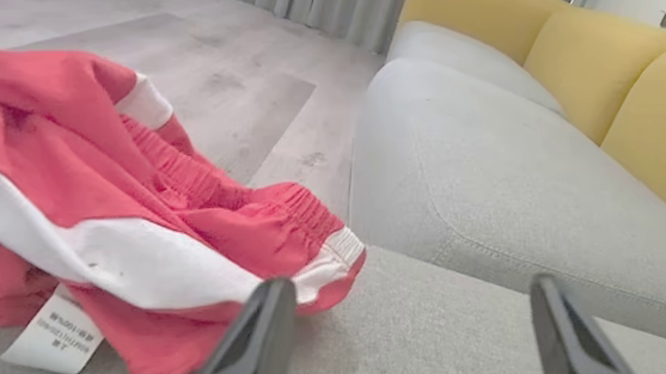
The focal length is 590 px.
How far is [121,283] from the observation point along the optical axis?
0.765 ft

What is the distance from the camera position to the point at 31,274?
248 mm

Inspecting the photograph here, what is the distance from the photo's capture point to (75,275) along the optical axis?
234mm

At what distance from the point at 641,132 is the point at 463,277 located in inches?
47.47

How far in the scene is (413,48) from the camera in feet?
6.555

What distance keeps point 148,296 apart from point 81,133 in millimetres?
78

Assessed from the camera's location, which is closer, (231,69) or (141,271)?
(141,271)

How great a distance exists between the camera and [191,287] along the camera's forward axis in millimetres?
238

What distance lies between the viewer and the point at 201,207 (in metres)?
0.286

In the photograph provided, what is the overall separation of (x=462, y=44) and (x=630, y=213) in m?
1.578

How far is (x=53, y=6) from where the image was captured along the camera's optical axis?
217.2cm

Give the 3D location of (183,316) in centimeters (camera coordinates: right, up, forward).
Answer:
(-6.1, -5.4, 24.6)

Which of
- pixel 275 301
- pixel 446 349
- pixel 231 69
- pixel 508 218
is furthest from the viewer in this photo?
pixel 231 69

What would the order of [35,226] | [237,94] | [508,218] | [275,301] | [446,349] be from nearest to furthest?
[275,301] < [35,226] < [446,349] < [508,218] < [237,94]

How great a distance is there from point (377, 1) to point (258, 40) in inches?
42.80

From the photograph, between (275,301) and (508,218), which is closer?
(275,301)

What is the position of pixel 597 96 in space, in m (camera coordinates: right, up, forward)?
(0.812, 0.283, 1.744)

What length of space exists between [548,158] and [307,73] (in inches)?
69.39

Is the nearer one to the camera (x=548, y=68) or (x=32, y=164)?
(x=32, y=164)

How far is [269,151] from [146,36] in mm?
895

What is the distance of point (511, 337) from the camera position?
0.360 metres

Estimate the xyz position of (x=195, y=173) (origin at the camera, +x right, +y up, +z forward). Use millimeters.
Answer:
(-64, 5, 288)

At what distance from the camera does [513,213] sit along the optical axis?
2.225 ft
